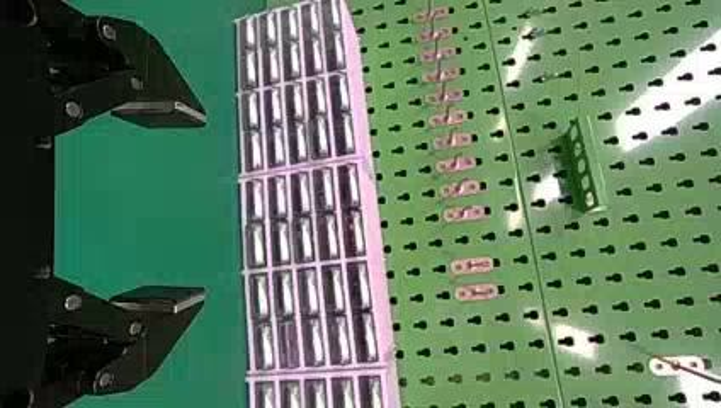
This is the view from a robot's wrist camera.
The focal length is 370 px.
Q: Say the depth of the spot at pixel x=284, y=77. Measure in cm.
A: 67.1 cm.
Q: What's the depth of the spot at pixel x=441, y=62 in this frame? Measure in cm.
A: 77.8 cm.
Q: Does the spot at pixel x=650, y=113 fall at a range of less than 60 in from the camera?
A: Yes.
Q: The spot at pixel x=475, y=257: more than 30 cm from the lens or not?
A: Yes.
